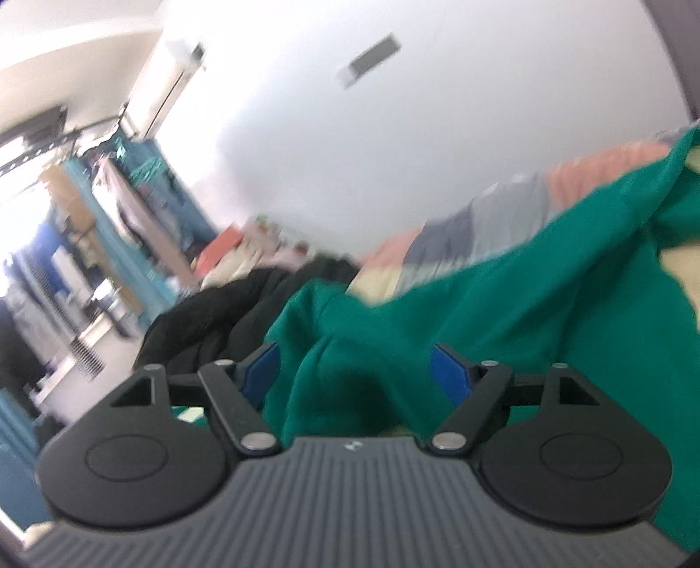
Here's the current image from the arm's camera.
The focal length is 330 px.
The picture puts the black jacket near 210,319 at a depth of 75.9 centimetres.
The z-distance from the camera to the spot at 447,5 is 103.7 centimetres.
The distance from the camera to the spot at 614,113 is 100.4 centimetres.
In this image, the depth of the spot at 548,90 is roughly 109.7 centimetres.
